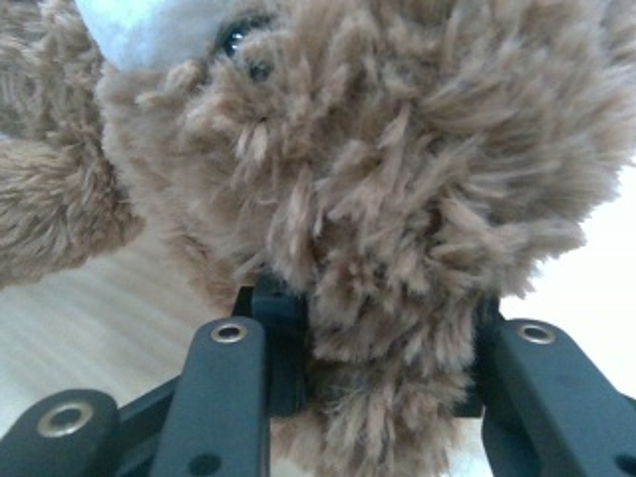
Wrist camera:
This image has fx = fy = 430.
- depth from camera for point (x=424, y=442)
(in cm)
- About 7.7 cm.
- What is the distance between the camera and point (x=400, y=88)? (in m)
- It's roughly 0.061 m from the lens.
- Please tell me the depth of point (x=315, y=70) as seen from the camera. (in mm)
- Roughly 62 mm.
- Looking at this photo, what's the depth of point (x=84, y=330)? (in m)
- The depth is 0.192 m.
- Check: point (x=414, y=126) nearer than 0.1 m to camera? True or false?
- true
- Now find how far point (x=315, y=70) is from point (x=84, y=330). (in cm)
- 17.9 cm
